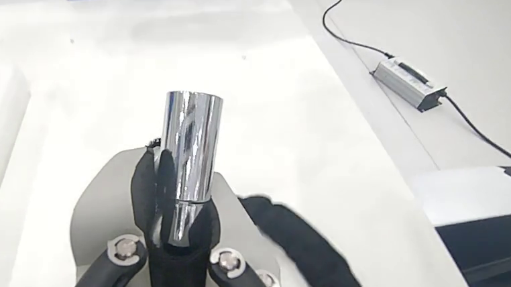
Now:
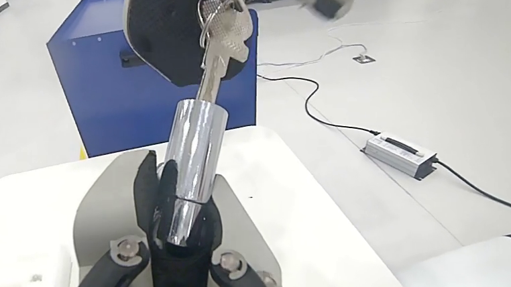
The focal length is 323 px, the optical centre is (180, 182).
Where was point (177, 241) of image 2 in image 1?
moved
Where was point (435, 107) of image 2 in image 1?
[458, 43]
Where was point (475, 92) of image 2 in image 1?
[502, 36]
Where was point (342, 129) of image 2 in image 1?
[356, 47]
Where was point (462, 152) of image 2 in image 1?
[472, 93]
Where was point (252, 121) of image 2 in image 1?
out of view
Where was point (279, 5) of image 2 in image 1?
out of view
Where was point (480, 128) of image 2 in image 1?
[497, 73]
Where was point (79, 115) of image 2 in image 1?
out of view
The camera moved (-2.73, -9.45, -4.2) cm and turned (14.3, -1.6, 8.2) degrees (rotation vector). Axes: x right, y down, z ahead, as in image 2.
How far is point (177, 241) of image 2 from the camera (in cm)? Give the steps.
Match in image 1: it moved, so can't triangulate
Depth ≈ 10.2 cm
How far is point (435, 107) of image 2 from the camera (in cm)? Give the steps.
Match in image 1: (458, 43)
Lens distortion: too large to triangulate
Depth ≈ 173.0 cm
